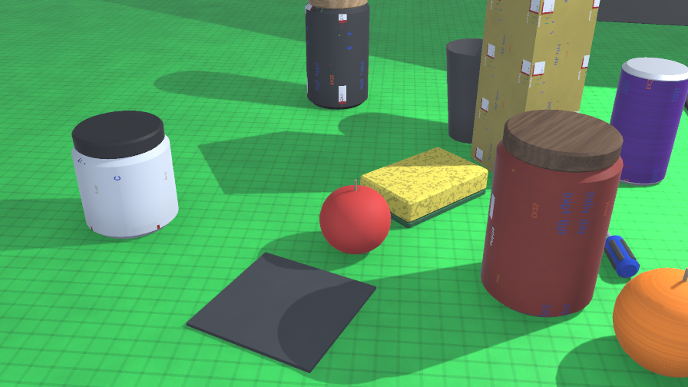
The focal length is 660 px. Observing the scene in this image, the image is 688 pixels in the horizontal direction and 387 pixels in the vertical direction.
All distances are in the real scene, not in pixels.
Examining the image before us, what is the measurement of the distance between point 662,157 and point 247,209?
429 mm

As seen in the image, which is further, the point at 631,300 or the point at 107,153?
the point at 107,153

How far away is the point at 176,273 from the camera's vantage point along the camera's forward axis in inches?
21.92

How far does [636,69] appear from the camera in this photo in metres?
0.655

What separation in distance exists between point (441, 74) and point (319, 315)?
0.607m

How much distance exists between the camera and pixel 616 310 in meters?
0.453

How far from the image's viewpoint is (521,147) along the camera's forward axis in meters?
0.457

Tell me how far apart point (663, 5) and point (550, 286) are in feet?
1.839

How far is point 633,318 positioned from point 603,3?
1.898 feet

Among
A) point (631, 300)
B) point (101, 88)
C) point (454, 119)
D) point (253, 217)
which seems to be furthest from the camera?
point (101, 88)

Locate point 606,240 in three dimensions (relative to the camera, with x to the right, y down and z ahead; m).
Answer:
(0.230, 0.041, 0.576)

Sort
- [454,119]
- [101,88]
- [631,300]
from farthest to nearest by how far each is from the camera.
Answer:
[101,88] → [454,119] → [631,300]

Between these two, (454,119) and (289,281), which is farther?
(454,119)

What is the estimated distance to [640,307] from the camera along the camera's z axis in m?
0.433

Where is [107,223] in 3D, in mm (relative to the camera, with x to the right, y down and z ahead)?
(-212, 27, 591)

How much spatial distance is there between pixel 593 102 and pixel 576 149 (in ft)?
1.693

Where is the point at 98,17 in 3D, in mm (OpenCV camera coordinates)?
(-494, -355, 1324)

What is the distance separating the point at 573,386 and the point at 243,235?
313mm

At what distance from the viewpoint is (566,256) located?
1.555 feet

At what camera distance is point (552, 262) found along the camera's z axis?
47.7 centimetres

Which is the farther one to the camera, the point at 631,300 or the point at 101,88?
the point at 101,88

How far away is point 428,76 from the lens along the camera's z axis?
1010 millimetres

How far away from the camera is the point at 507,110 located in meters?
0.675
